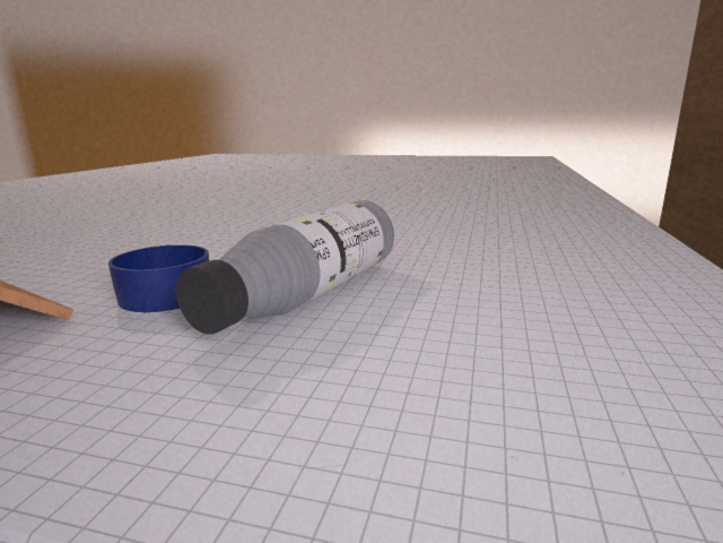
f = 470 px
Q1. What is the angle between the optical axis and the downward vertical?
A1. 72 degrees

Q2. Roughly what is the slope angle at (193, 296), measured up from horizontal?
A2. 90 degrees

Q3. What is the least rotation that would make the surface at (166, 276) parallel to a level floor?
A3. 89 degrees

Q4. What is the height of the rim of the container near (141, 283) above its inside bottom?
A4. 0.020 meters

